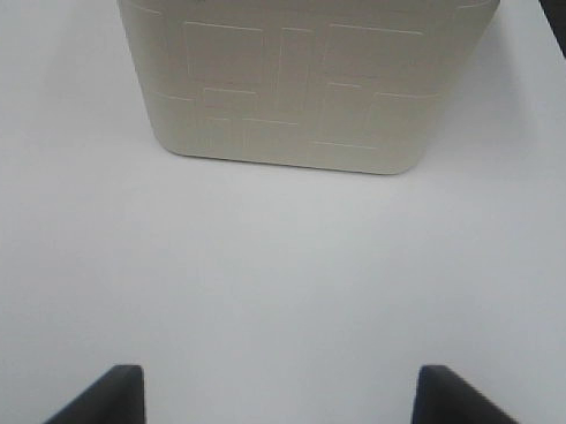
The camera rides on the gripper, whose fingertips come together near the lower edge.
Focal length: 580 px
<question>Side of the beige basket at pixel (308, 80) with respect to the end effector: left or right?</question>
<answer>Right</answer>
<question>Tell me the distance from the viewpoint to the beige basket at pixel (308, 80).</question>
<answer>About 37.2cm</answer>
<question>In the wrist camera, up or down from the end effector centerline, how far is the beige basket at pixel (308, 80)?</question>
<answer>4.6cm up</answer>
